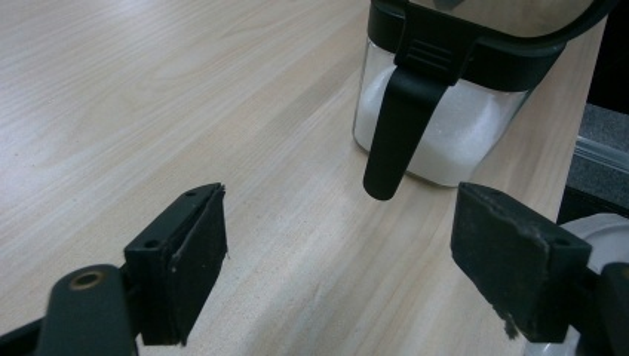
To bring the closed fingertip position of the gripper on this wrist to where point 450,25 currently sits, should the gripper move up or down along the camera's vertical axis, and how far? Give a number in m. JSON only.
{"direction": "up", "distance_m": 0.054}

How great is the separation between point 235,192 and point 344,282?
0.239 ft

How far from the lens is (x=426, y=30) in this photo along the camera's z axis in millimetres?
101

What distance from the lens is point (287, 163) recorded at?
0.599ft

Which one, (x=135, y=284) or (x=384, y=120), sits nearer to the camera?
(x=135, y=284)

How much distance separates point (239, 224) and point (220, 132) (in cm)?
6.6

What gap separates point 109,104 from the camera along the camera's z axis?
209 mm

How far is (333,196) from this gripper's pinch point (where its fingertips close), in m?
0.057

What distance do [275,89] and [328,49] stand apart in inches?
2.55

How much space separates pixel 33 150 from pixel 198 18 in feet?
0.550

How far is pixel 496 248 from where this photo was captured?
7.8cm

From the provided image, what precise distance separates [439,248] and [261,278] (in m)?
0.085

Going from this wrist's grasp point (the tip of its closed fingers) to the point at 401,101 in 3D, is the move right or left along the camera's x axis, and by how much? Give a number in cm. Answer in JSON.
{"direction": "right", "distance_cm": 2.1}

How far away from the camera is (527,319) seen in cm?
6.9

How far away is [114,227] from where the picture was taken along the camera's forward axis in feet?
0.510

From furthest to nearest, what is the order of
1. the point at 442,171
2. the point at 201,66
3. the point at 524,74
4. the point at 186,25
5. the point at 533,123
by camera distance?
the point at 186,25 > the point at 201,66 > the point at 533,123 > the point at 442,171 > the point at 524,74

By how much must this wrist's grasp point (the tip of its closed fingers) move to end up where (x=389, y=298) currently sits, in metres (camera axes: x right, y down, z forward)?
(0.023, 0.045, 0.025)

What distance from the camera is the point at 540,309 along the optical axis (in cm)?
6.6

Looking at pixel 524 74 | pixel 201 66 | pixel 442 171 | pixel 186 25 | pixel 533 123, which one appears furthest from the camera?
pixel 186 25

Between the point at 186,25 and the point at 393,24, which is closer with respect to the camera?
the point at 393,24

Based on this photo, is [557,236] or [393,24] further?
[393,24]

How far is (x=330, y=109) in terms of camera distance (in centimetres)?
21.2

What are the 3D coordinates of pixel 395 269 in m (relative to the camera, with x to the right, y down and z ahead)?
(0.037, 0.042, 0.147)

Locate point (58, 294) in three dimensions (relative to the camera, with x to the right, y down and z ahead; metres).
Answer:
(-0.048, 0.022, 0.060)

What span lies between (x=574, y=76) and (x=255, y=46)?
0.807ft

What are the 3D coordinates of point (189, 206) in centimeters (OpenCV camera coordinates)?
(-3.2, 0.7, 8.1)

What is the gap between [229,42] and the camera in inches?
10.11
